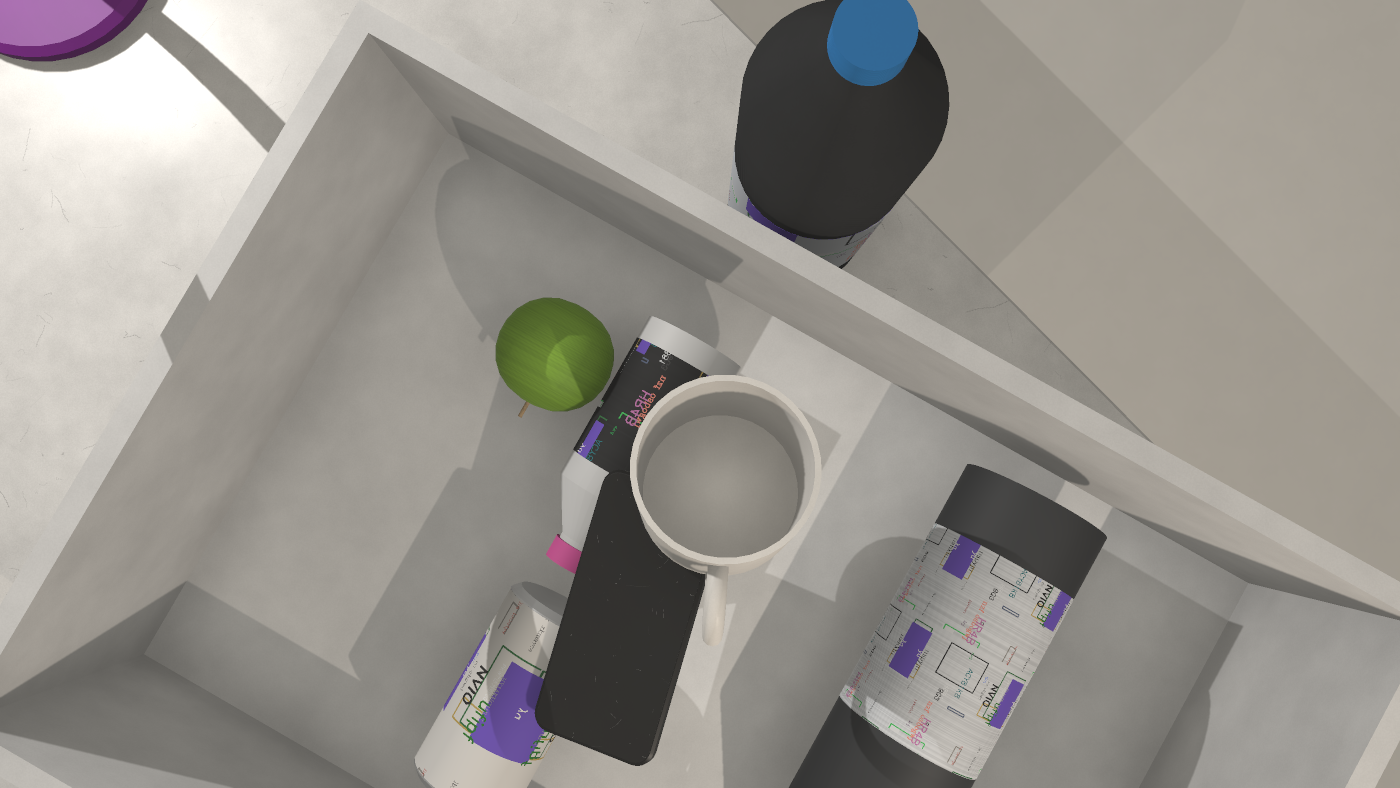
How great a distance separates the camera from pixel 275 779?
0.611 meters

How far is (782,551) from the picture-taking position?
2.212 ft

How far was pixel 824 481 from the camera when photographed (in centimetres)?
67.7

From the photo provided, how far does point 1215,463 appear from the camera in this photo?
162.1cm

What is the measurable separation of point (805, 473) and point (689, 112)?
0.888ft

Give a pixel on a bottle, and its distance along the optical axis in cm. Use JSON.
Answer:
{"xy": [836, 122], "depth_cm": 41.5}

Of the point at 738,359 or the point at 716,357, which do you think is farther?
the point at 738,359

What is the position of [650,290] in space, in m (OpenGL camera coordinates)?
(-0.031, 0.065, -0.682)

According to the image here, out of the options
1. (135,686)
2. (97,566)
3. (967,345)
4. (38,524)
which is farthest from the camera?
(38,524)

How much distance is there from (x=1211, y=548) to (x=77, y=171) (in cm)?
73.2

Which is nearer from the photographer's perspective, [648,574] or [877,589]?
[648,574]

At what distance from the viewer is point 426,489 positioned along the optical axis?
0.676 meters

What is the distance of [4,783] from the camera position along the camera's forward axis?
0.670m

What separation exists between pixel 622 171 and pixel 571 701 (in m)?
0.287

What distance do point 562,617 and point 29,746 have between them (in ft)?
0.858

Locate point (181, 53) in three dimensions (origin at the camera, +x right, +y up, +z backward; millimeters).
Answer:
(-332, 218, -693)

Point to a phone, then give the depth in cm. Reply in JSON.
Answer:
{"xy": [619, 635], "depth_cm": 59.0}

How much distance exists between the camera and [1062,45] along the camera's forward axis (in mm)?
1653

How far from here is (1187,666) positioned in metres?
0.671
